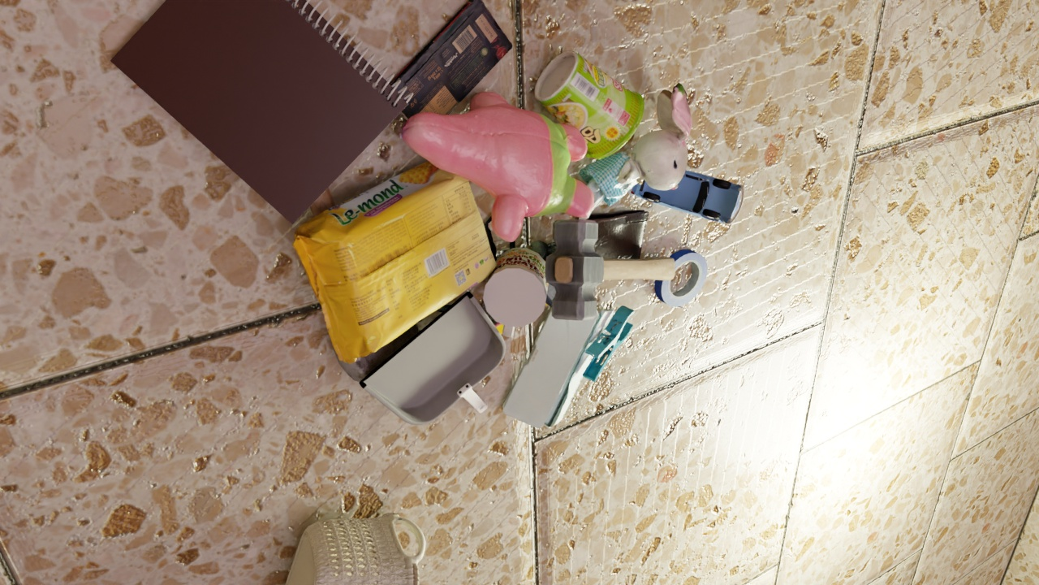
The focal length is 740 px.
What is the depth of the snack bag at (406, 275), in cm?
82.3
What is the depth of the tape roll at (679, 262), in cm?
117.0
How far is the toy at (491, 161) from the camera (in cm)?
82.2
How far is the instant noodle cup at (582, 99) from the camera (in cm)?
90.2
